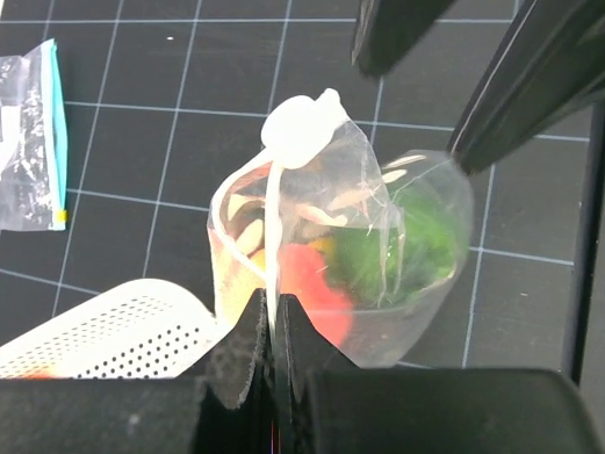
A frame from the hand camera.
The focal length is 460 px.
What's the additional depth of the spot at pixel column 52, row 121 compared with the spot at pixel column 456, row 115?
[A] 10 centimetres
[B] 6 centimetres
[C] 18 centimetres
[A]
I wonder if the spot at pixel column 38, row 309 is further away from the camera than the spot at pixel column 531, row 202.
[A] No
[B] Yes
[B]
distance from camera to the spot at pixel column 88, row 296?
[A] 15 centimetres
[B] 27 centimetres
[C] 89 centimetres
[D] 49 centimetres
[D]
The spot at pixel column 506, row 115 and the spot at pixel column 109, row 311: which is further from the camera?
[A] the spot at pixel column 109, row 311
[B] the spot at pixel column 506, row 115
[A]
what is distance between the spot at pixel column 109, row 311 and the spot at pixel column 88, row 296
[A] 11 centimetres
[B] 24 centimetres
[A]
Find the real distance, not the image one, between the spot at pixel column 38, row 309 and the spot at pixel column 531, row 202.
[A] 28 centimetres
[B] 15 centimetres
[C] 52 centimetres
[D] 97 centimetres
[C]
If you stretched a string from the spot at pixel column 506, row 115 straight to the spot at pixel column 456, row 115, how long would it be?
[A] 51 centimetres
[B] 34 centimetres
[B]
